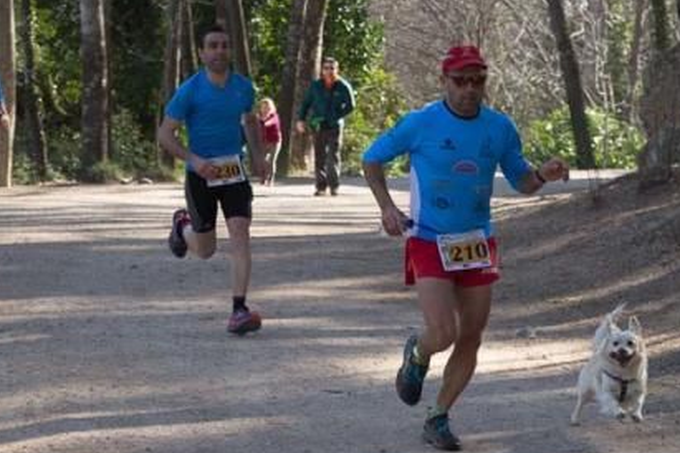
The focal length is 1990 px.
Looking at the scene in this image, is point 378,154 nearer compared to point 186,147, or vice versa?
point 378,154

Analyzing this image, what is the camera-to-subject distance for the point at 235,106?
14761 mm

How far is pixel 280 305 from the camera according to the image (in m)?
17.3

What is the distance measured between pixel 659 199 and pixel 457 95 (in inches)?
512

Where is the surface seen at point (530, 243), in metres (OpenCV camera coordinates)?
(2.18, 0.20, 22.71)

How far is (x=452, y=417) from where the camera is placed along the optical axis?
11.4 meters

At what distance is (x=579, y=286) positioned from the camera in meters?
18.6

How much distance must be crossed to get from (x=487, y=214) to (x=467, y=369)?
2.74 ft

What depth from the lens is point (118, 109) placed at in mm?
47209

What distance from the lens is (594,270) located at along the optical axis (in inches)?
760

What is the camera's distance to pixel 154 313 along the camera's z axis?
1600 cm

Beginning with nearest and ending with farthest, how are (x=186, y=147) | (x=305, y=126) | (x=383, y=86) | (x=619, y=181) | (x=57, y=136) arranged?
(x=186, y=147) → (x=619, y=181) → (x=305, y=126) → (x=57, y=136) → (x=383, y=86)

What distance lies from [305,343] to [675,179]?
9905 millimetres

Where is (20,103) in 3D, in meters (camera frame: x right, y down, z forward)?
(-6.82, -2.63, 43.35)

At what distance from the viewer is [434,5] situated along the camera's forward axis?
71139 millimetres

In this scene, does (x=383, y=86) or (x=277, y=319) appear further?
(x=383, y=86)

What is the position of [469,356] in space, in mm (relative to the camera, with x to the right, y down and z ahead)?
(673, 678, 10347)

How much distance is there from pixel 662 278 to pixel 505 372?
4659mm

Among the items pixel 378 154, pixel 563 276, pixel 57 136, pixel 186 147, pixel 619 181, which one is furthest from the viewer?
pixel 57 136

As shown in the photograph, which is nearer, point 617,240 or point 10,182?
point 617,240

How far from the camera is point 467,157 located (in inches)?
401

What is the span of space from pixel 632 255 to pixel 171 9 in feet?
79.4

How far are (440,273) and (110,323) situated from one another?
18.3 feet
